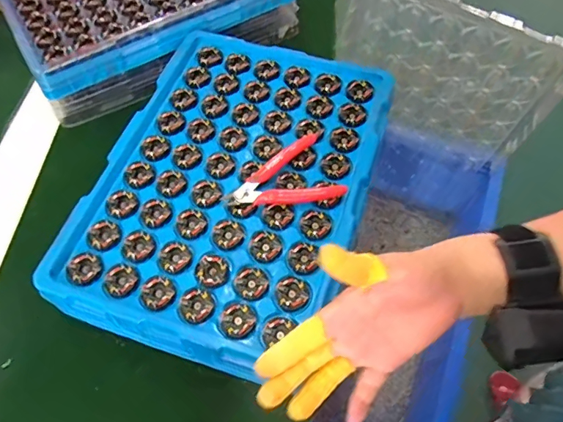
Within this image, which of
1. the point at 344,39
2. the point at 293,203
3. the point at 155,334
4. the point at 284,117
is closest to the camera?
the point at 155,334

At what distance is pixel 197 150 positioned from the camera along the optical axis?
0.488 metres

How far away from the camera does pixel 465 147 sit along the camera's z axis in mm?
639

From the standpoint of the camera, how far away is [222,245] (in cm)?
43.2

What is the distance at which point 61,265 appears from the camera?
41.7 centimetres

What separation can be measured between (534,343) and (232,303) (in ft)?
0.792

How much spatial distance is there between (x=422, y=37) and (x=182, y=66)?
0.985 feet

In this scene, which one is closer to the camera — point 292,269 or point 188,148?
point 292,269

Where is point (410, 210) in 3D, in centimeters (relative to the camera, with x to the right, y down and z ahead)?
(23.1, -0.1, 78.2)

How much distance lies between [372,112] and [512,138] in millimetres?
237

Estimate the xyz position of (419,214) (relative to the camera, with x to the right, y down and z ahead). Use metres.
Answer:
(0.246, 0.006, 0.779)

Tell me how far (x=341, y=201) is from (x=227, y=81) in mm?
212

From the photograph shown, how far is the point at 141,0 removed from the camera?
587 millimetres

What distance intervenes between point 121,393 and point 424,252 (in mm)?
316

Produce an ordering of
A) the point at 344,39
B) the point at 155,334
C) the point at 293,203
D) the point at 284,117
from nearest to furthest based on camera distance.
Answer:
the point at 155,334 < the point at 293,203 < the point at 284,117 < the point at 344,39

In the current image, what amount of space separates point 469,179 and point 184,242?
0.487 meters

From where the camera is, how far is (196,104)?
20.52 inches

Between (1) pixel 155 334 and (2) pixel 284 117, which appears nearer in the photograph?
(1) pixel 155 334

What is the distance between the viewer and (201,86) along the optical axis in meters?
0.535

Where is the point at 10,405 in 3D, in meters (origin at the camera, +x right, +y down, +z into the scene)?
(-0.263, 0.189, 0.425)

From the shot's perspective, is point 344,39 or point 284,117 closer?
point 284,117

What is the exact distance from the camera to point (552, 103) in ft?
1.757

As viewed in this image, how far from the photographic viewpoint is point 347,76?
53.7 cm
